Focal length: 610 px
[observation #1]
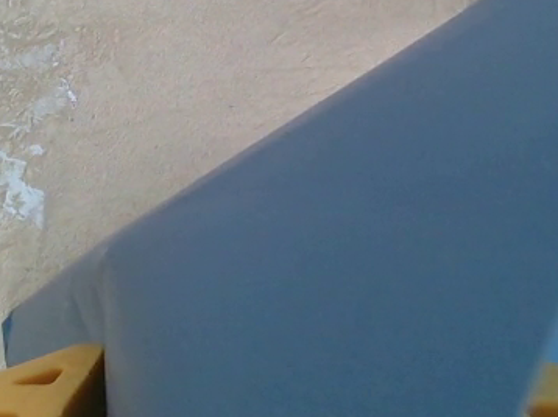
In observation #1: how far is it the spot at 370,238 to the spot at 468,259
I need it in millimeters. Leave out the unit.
12

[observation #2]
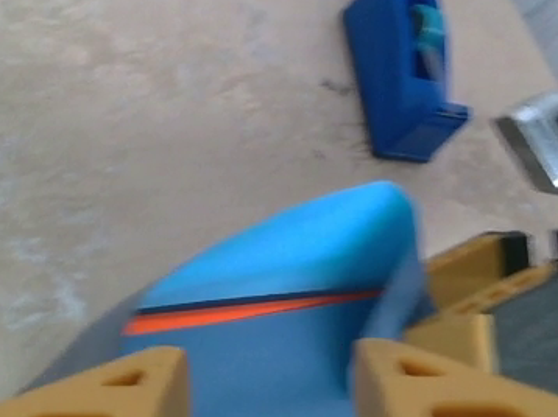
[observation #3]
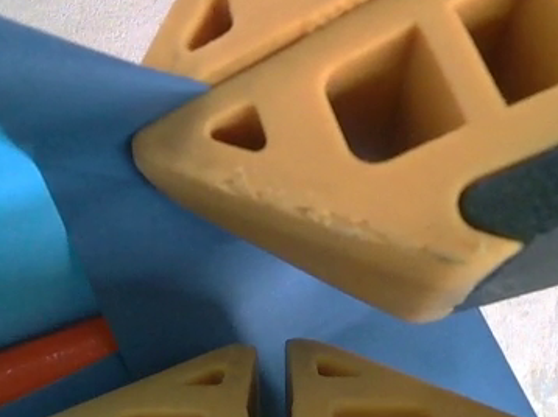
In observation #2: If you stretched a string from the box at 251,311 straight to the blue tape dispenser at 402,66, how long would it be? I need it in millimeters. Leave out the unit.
319

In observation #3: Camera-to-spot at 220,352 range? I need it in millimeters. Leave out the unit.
89

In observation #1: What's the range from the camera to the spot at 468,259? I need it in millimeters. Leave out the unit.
62

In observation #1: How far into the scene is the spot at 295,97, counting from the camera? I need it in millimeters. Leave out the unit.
274

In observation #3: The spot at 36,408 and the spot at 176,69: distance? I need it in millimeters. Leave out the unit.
50

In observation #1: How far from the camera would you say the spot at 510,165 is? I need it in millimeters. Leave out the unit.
65

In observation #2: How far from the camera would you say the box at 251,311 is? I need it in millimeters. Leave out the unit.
210

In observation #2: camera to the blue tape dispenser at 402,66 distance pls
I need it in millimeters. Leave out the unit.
473

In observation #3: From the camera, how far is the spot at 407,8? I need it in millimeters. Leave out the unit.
53

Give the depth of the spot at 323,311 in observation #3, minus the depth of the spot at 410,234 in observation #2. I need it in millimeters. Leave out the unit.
-105

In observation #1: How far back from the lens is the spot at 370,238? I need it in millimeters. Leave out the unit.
71

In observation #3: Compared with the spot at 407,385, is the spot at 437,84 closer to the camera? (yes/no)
yes

